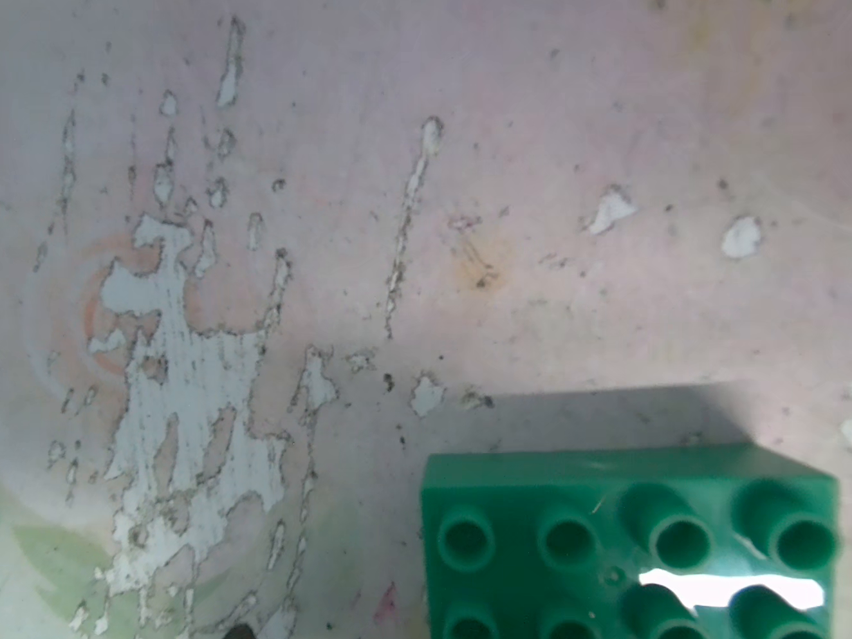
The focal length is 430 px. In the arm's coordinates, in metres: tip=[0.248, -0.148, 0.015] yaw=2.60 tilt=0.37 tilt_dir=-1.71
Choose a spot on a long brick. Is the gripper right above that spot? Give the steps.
Long brick: pixel (629, 558)
Going straight down, the gripper lands at: (391, 613)
Error right in the image ≈ 0.042 m
Error up in the image ≈ 0.027 m
Image right, in the arm's axes = (cos(yaw), sin(yaw)) = (cos(2.60), sin(2.60)) = (-0.857, 0.516)
Image up, in the arm's axes = (-sin(yaw), cos(yaw)) = (-0.516, -0.857)
Move = error right × image right + error up × image up = 0.042 × (-0.857, 0.516) + 0.027 × (-0.516, -0.857) = (-0.050, -0.001) m
Target = tip + move = (0.248, -0.148) + (-0.050, -0.001) = (0.198, -0.149) m
Length of the move = √((-0.050)² + (-0.001)²) = 0.050 m
Lined up (within 0.02 m)? 0.050 ≥ 0.02, so no
